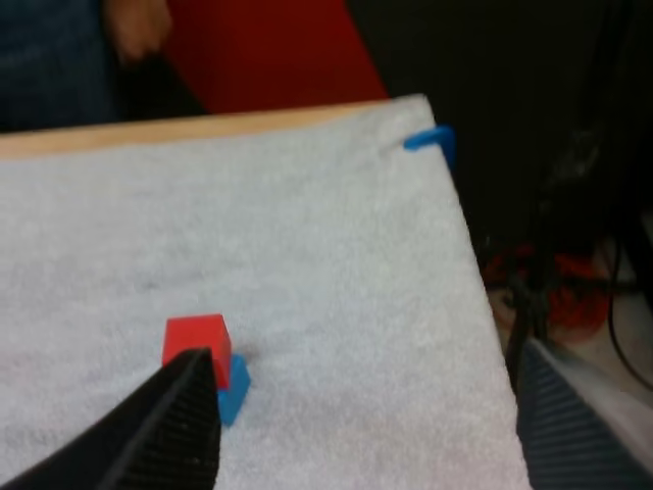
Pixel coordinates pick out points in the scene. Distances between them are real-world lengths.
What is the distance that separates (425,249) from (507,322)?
2.336ft

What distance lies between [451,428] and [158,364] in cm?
23.6

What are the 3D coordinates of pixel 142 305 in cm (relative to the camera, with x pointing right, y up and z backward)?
(-16.7, -4.5, -54.3)

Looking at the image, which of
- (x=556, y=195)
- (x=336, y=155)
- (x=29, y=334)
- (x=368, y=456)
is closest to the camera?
(x=368, y=456)

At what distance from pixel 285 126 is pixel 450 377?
13.45 inches

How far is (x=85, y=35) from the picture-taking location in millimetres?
692

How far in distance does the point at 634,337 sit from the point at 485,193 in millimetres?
436

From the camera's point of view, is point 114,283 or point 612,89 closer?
point 114,283

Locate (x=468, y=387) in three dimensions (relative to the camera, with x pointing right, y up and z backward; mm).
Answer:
(105, -103, -485)

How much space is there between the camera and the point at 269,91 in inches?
37.17

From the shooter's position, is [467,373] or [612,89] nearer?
[467,373]

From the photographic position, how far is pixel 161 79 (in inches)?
36.06

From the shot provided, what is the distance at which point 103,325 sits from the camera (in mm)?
531

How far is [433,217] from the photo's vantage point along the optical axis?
598 millimetres

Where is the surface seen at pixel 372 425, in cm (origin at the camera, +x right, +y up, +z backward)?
(2.9, -12.8, -46.8)

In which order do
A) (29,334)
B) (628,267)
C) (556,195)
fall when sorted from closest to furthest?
(29,334) < (556,195) < (628,267)

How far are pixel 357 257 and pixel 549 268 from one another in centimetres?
51.2

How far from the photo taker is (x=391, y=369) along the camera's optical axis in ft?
1.630

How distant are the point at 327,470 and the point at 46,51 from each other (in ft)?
1.768

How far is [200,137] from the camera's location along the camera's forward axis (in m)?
0.680

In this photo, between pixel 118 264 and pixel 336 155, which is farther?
pixel 336 155

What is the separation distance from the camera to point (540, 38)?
2.990 ft

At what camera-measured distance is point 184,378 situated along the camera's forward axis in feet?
0.343
